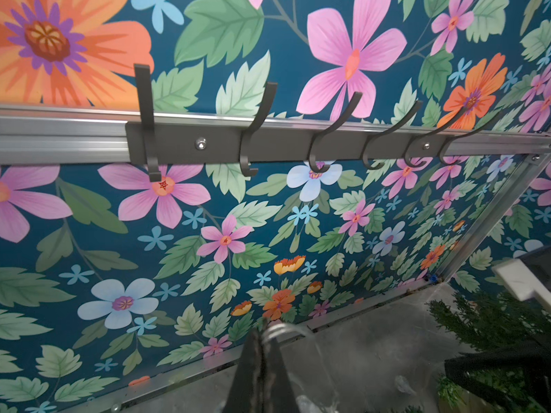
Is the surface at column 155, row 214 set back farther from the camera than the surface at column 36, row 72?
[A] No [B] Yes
[B]
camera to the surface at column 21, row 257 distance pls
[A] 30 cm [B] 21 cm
[B]
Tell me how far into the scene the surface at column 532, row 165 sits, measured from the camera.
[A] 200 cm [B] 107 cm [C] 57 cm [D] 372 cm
[C]
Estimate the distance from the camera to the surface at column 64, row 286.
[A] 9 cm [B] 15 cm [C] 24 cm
[C]
